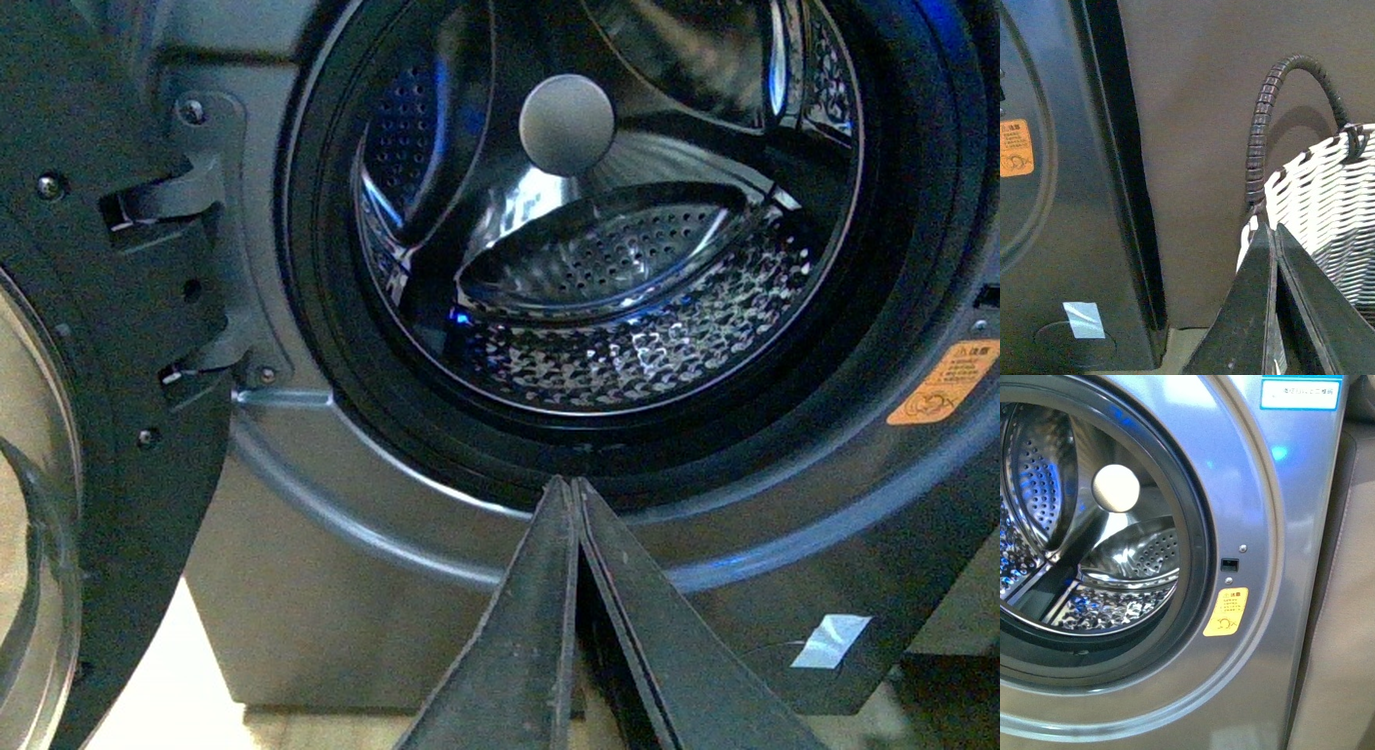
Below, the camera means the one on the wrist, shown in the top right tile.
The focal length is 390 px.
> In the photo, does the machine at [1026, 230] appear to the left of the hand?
Yes
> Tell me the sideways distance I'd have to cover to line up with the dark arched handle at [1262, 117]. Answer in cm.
Right by 1.1 centimetres
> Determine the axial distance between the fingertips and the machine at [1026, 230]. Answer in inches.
8.8 inches
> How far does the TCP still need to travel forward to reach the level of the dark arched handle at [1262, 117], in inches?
5.1 inches
